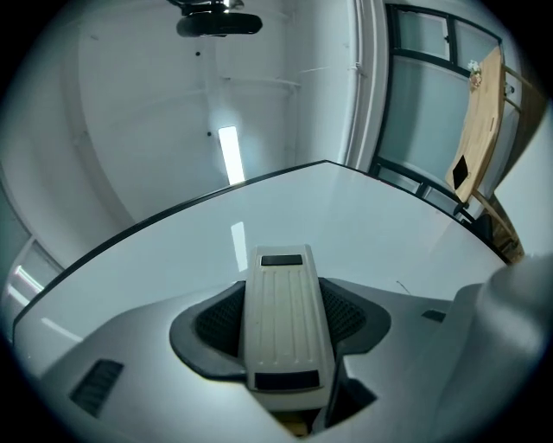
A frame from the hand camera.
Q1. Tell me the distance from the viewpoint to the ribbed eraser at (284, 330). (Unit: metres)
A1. 0.066 metres.

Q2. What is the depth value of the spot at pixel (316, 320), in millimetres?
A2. 70 millimetres.

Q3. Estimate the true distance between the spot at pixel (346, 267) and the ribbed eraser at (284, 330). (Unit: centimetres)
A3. 9.9 centimetres.

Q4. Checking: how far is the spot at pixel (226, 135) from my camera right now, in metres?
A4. 1.127 metres.

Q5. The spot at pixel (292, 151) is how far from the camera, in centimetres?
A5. 230.9 centimetres.

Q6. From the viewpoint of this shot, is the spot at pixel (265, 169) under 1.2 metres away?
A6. No.

